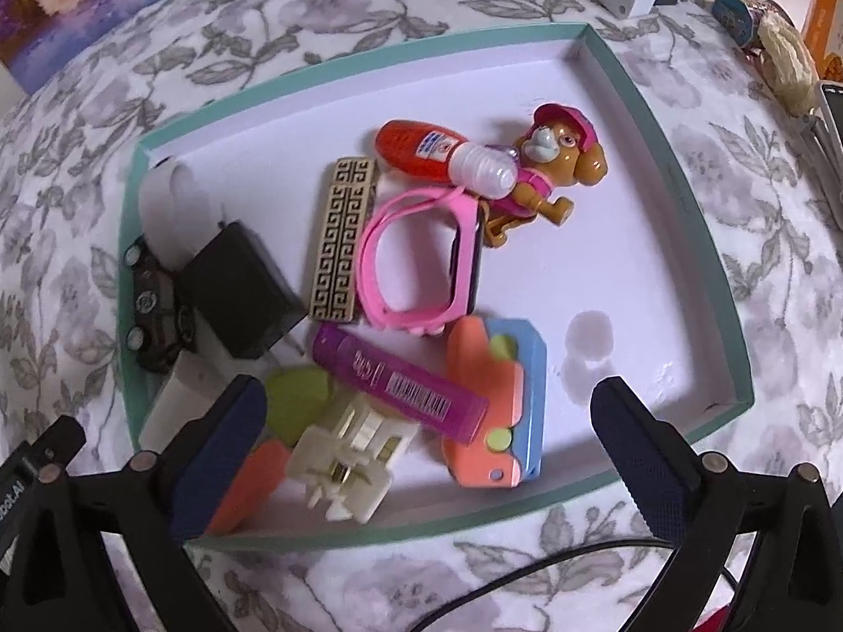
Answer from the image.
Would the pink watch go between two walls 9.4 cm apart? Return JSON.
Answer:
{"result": true}
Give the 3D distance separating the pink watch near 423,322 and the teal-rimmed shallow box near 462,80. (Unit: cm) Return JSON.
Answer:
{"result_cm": 14.6}
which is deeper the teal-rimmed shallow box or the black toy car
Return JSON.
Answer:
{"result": "teal-rimmed shallow box"}
